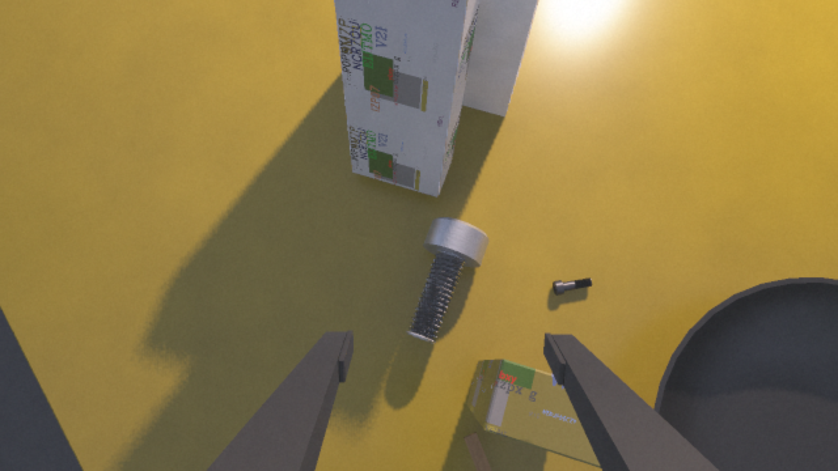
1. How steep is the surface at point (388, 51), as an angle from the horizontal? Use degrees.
74 degrees
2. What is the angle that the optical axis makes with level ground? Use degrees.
76 degrees
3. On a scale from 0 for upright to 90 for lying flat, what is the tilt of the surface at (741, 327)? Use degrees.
50 degrees
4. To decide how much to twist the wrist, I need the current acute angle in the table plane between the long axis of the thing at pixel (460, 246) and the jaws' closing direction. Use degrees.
70 degrees
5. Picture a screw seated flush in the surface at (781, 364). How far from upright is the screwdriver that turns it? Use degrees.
5 degrees
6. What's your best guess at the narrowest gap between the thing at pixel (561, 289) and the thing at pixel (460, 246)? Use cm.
4.8 centimeters
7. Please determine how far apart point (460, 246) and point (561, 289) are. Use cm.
7.4 centimeters
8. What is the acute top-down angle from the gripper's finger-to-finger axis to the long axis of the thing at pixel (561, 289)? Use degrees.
11 degrees
